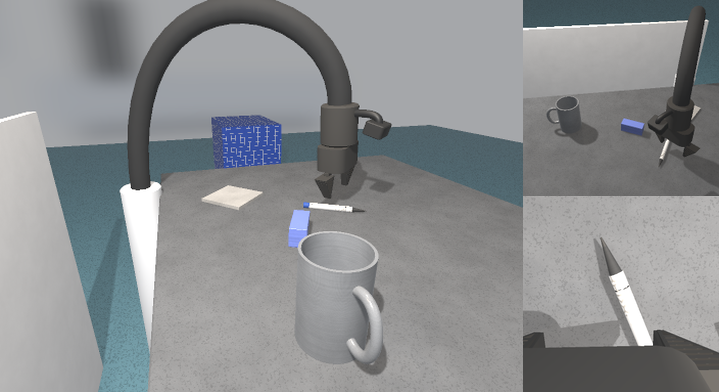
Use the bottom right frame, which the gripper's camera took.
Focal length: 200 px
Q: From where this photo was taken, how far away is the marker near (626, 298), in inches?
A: about 6.1 in
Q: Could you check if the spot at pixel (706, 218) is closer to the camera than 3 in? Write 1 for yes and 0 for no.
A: 0
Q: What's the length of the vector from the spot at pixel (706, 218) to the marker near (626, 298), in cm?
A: about 8.4 cm
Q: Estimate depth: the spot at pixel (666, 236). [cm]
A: about 15.1 cm
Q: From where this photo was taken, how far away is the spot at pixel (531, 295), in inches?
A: about 6.6 in
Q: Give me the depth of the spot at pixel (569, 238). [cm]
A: about 15.4 cm
